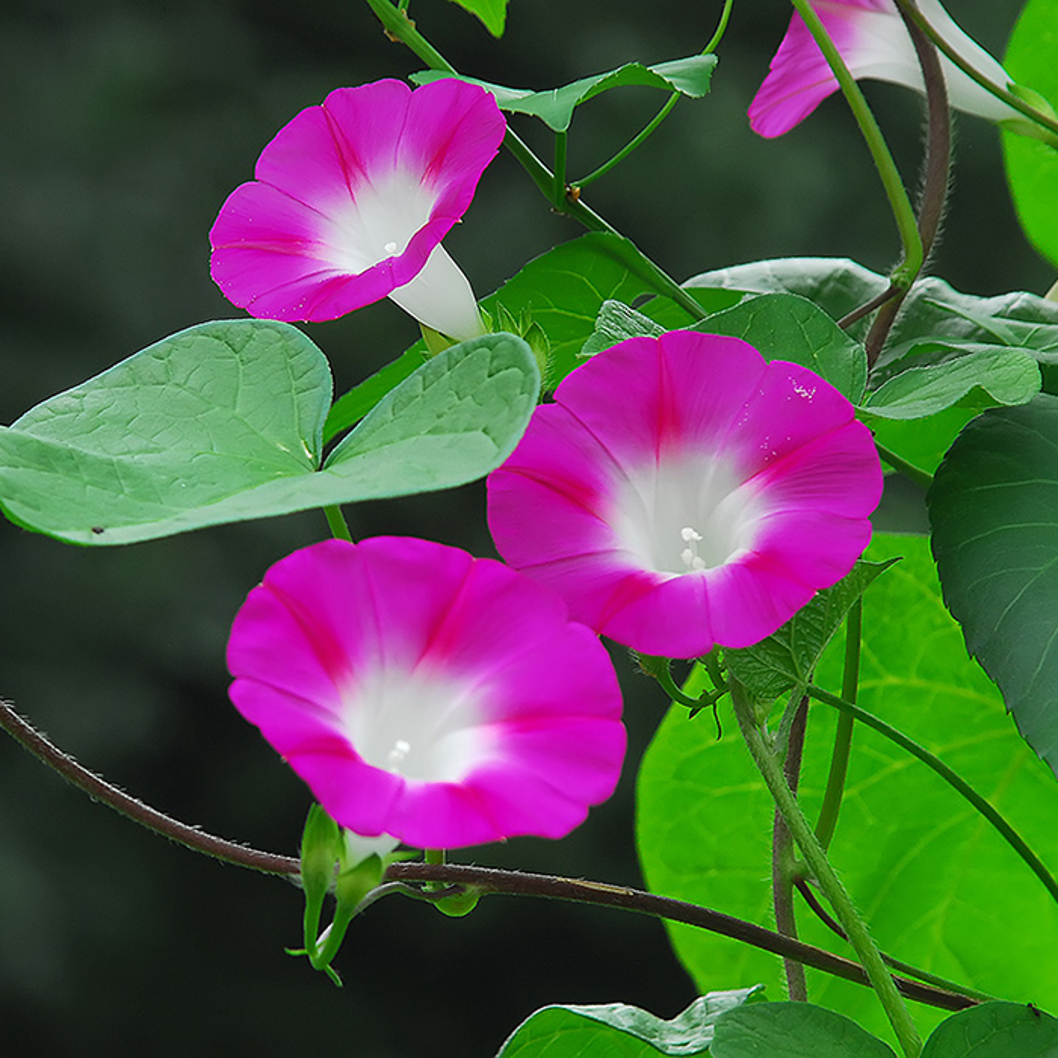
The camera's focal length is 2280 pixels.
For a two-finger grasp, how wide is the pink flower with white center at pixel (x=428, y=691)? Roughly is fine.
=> Approximately 5 cm.
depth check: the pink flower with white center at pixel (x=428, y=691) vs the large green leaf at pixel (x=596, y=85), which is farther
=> That's the large green leaf.
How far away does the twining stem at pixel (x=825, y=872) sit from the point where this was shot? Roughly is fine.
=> It's roughly 32 cm from the lens.
